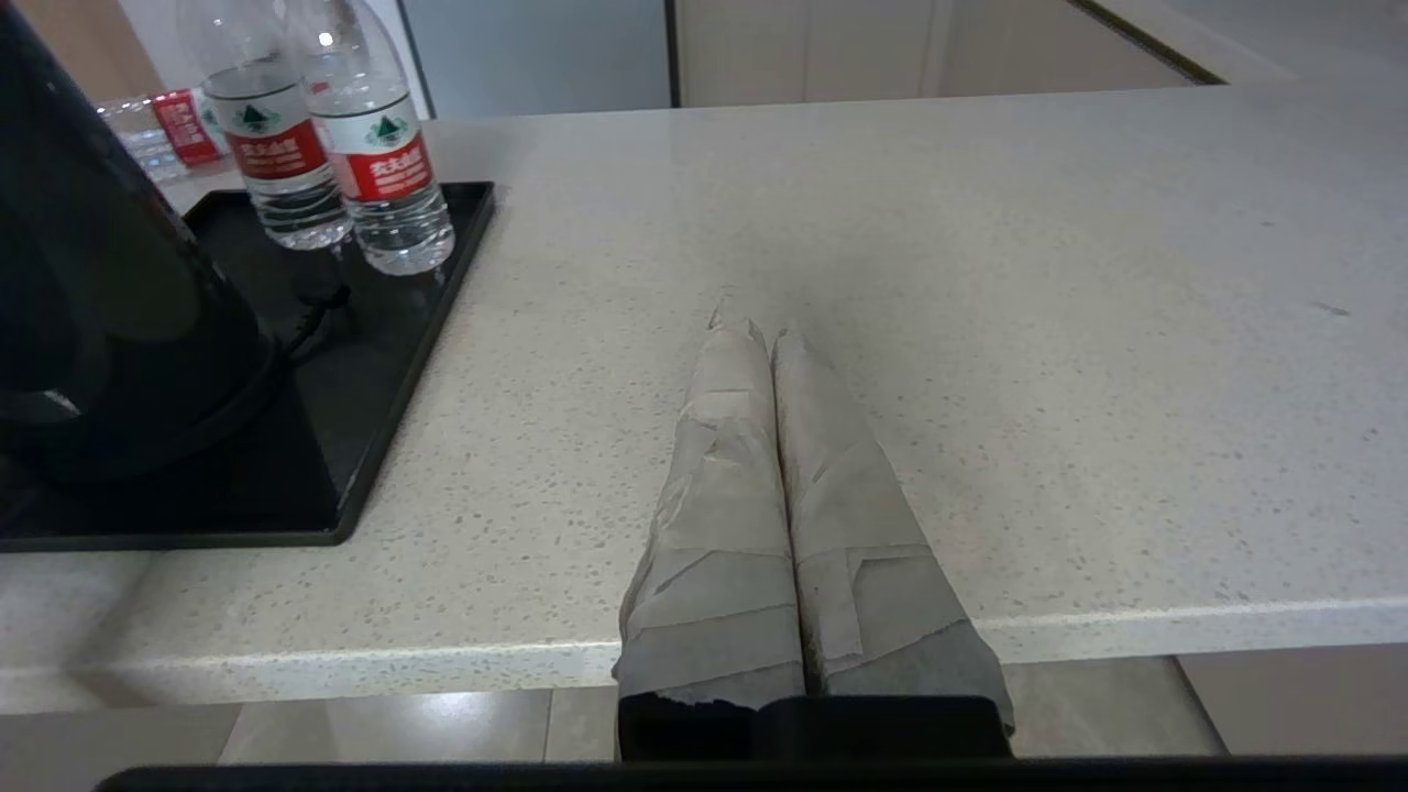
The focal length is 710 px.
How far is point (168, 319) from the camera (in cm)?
35.2
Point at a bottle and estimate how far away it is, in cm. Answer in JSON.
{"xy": [339, 42], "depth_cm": 40.7}
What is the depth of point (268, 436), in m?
0.387
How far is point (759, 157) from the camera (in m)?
0.596
